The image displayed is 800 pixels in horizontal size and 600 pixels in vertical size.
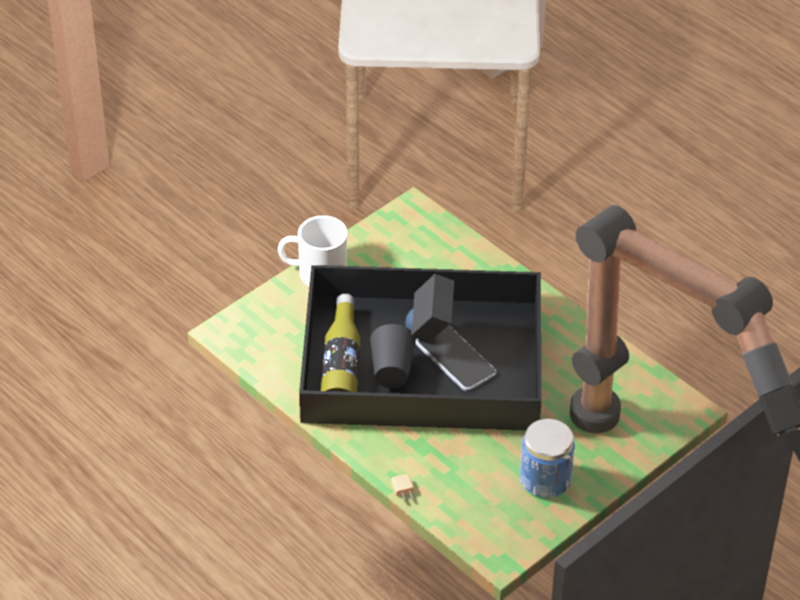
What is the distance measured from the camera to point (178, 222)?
16.821 feet

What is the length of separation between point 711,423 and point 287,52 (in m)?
2.17

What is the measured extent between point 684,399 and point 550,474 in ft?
1.09

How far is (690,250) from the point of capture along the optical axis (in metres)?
5.07

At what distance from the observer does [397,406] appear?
12.049 ft

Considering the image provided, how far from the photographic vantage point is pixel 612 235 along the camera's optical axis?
3404mm

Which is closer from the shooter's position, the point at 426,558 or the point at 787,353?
the point at 426,558

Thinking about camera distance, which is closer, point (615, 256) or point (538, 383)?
point (615, 256)

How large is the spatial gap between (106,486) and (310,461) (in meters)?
0.42

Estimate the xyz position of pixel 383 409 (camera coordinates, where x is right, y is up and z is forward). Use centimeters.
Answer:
(-2.7, -18.1, 367.9)

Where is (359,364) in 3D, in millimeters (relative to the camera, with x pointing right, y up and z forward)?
(-69, -110, 3802)

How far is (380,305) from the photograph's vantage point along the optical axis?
3.90 m

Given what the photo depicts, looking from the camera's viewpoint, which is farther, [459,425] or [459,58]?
[459,58]

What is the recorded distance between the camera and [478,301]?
390.8 cm

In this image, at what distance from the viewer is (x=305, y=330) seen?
375.7 cm

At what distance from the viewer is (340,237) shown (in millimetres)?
3931

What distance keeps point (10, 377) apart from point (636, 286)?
140.0 cm

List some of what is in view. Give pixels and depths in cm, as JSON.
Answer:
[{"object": "plug", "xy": [403, 486], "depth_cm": 359.9}, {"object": "phone", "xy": [458, 359], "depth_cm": 380.0}]
